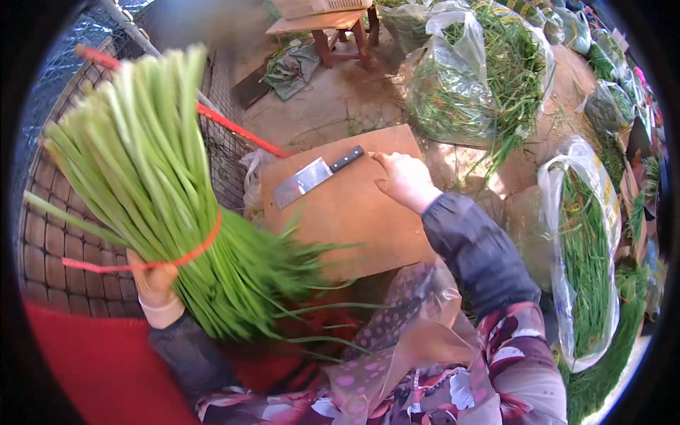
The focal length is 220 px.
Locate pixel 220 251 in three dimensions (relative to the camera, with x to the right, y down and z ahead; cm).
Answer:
(-11.4, 3.8, 17.8)

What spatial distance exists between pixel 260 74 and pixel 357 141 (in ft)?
3.55

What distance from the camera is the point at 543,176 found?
0.36 meters

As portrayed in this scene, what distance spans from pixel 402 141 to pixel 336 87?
0.67 m

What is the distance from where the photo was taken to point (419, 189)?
0.30 m

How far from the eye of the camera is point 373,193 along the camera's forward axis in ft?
1.75

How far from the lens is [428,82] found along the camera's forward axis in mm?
557

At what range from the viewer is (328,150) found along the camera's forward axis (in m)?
0.58

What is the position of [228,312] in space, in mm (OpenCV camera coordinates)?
(-130, 115, 204)

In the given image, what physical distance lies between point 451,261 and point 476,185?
602 millimetres

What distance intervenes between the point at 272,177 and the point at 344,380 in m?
0.53

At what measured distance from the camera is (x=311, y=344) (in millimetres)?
726

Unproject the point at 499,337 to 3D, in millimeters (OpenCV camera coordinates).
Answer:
(182, 147, 171)

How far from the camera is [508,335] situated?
0.16 m

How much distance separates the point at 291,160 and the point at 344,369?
0.52m

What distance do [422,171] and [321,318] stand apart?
60.9 cm

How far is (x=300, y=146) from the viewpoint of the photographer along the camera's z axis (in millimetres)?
930

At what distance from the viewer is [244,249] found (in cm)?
22.6
